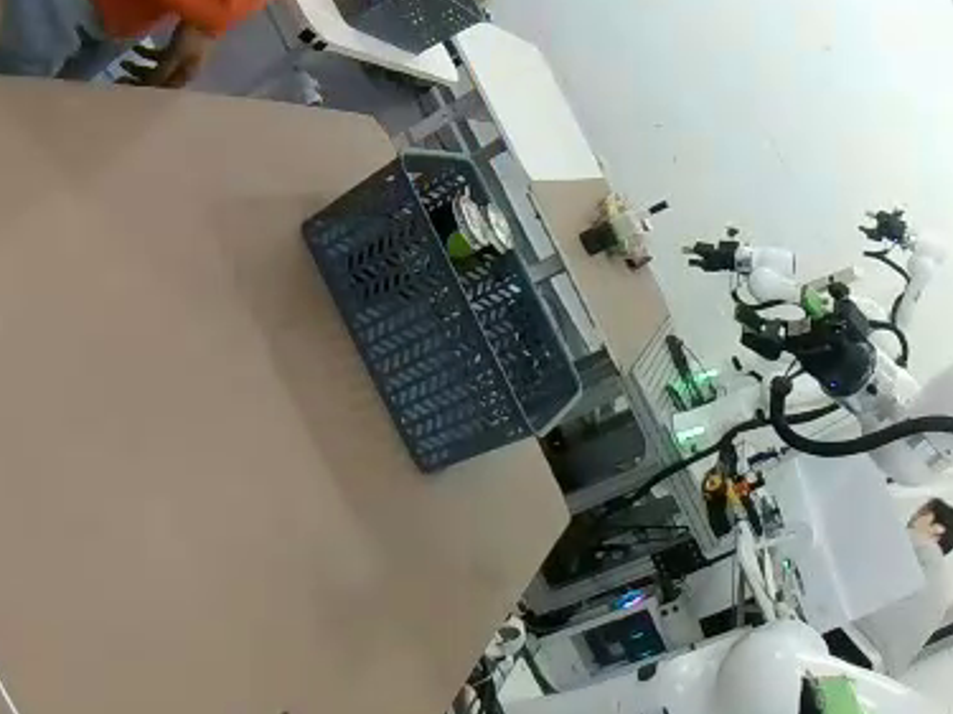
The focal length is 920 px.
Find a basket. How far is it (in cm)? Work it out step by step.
Pixel: (463, 351)
Endpoints: (374, 174), (508, 442)
Apparent size = sqrt((508 - 374)**2 + (442 - 174)**2) = 300 px
True size ~ 28.1 cm
Depth = focal length * true size / apparent size = 920 * 28.1 / 300 = 86.2 cm
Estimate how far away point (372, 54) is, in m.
1.271
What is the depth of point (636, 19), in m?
3.841
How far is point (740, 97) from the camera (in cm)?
382.0
